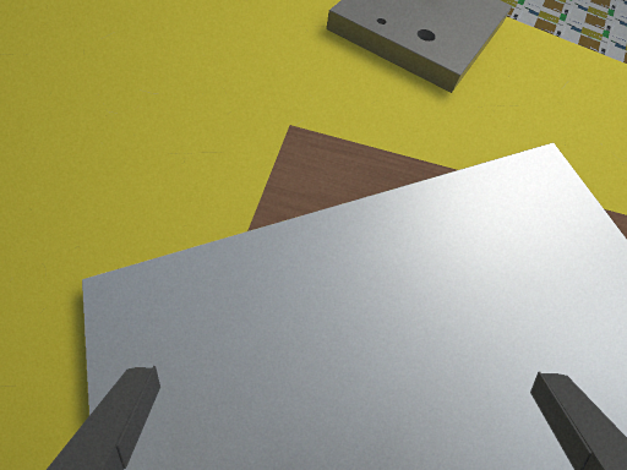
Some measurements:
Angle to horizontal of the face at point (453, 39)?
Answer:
0°.
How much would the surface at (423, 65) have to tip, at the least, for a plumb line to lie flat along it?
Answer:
1°.
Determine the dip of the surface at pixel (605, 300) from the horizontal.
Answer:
8°.
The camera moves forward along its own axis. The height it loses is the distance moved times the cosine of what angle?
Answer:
30°.
